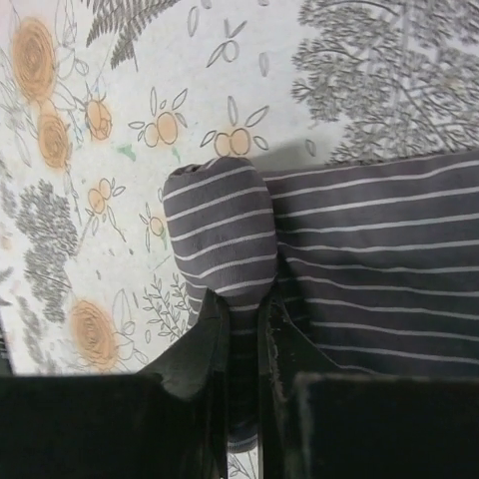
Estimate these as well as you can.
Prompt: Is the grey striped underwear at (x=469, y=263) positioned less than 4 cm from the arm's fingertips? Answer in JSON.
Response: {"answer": false}

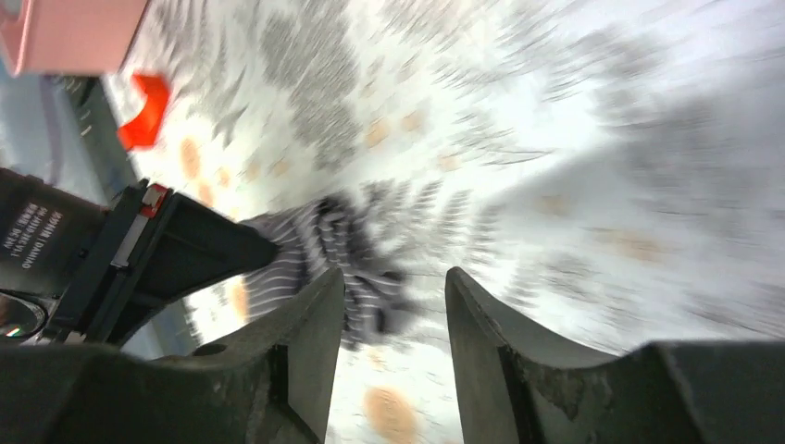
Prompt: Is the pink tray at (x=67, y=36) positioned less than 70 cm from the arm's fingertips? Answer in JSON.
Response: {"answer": true}

